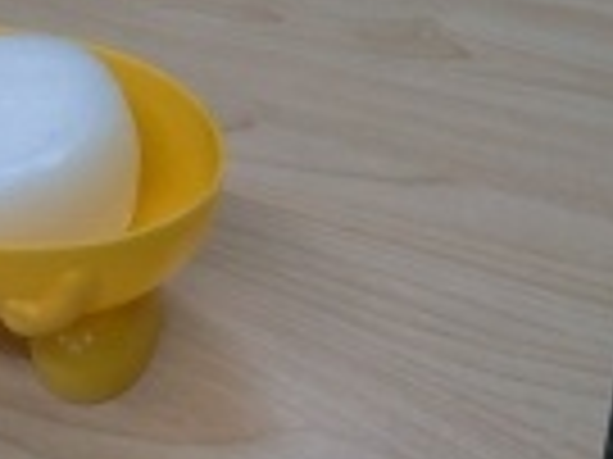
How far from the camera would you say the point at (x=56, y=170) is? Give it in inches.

8.0 inches

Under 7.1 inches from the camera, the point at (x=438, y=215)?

nope

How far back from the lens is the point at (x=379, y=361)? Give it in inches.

9.4 inches

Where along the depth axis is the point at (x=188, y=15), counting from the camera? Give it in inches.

14.3 inches

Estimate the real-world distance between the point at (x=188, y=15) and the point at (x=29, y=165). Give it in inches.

6.9 inches

